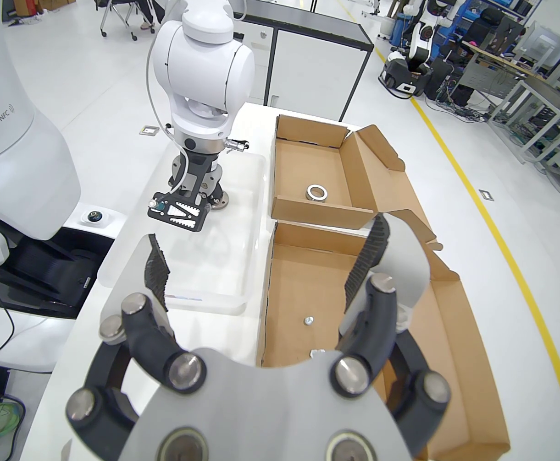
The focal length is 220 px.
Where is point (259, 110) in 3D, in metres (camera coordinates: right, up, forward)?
(-0.075, 0.405, 0.721)

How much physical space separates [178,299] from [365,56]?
1041 mm

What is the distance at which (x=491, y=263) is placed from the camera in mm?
1554

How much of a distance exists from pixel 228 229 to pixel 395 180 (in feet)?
1.87

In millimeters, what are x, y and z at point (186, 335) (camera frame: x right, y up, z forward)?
(-144, -160, 330)

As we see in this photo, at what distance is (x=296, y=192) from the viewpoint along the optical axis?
0.54 meters

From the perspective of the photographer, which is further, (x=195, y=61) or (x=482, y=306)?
(x=482, y=306)

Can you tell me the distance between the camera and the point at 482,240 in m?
1.66

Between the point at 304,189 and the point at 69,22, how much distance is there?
15.308 feet

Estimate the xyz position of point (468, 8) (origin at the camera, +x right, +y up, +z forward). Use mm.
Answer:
(3528, 4099, 3524)

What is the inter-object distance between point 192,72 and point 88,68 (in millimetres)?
2991

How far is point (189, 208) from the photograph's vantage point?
27.5 cm

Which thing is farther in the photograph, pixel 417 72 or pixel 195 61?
pixel 417 72

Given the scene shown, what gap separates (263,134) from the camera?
649 millimetres

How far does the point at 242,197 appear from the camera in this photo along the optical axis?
49.6 centimetres

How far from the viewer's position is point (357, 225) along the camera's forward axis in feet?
1.63

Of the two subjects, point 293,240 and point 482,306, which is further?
point 482,306

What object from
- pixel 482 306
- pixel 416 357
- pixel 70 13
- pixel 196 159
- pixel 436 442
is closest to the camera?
pixel 416 357

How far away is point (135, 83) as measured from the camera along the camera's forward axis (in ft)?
6.49

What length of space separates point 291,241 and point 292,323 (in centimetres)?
15.0

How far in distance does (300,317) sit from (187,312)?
0.18 meters

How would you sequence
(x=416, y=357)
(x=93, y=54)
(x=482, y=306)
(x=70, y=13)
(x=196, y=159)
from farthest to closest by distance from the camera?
(x=70, y=13) > (x=93, y=54) > (x=482, y=306) > (x=196, y=159) > (x=416, y=357)

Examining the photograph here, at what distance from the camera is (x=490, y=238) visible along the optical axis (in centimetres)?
170.0
